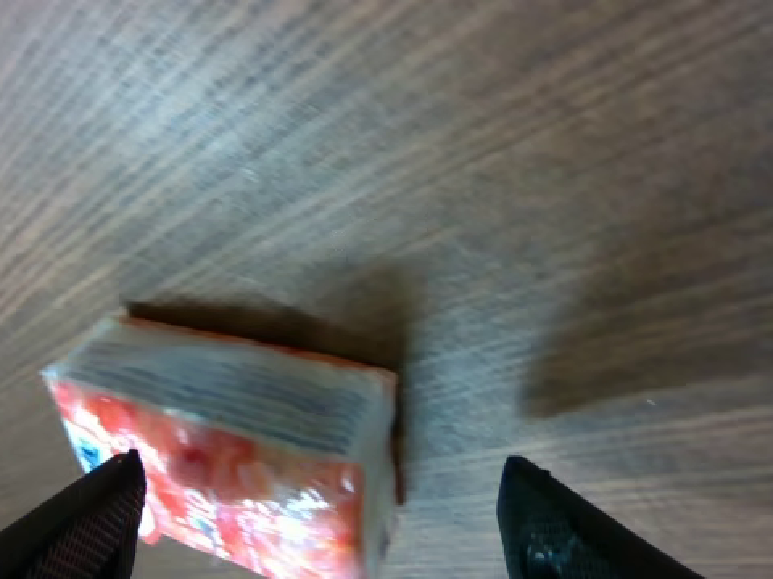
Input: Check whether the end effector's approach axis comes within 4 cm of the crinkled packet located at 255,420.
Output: Yes
